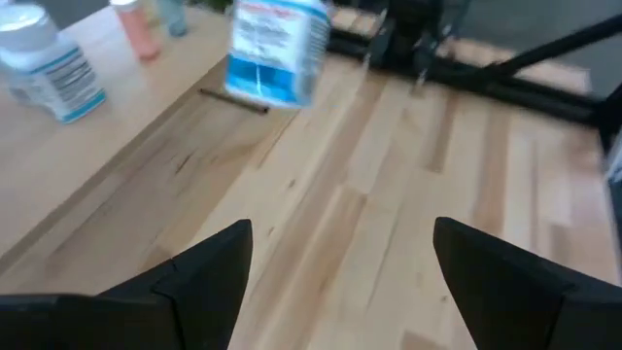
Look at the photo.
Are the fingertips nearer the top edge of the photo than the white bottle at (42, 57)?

No.

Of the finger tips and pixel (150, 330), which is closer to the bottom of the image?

Pixel (150, 330).

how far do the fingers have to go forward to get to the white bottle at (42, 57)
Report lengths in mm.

157 mm.

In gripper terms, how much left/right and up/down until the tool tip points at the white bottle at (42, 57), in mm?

Left: 217 mm, up: 61 mm.

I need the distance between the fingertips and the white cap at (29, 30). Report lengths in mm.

275 mm.

